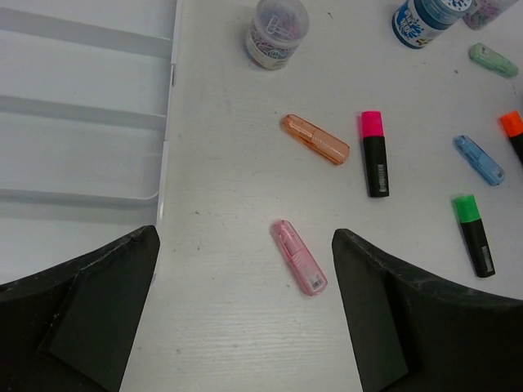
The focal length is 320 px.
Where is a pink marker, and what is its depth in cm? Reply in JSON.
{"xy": [311, 279], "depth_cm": 33.1}
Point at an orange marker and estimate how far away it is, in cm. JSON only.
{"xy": [307, 134], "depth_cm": 36.0}
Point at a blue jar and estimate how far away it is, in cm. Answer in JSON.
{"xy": [420, 20], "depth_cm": 40.3}
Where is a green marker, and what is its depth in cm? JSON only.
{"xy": [482, 55], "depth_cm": 46.2}
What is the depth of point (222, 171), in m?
0.339
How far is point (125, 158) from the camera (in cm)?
31.0
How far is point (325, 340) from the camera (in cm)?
33.8
